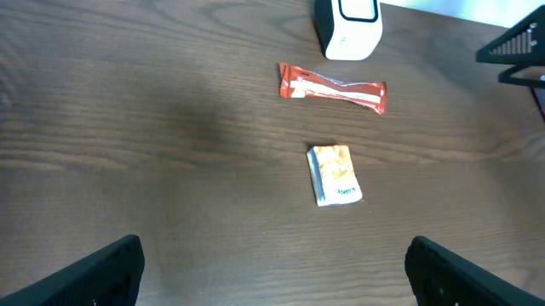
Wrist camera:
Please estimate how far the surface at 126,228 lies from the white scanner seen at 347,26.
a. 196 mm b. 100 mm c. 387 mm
c
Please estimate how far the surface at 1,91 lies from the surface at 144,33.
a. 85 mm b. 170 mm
b
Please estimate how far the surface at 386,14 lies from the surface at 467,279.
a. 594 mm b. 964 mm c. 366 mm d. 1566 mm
a
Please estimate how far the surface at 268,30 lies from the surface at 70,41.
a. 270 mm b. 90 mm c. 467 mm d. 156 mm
a
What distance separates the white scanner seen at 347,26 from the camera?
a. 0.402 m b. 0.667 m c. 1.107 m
a
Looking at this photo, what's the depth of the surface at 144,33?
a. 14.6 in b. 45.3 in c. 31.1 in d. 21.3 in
a
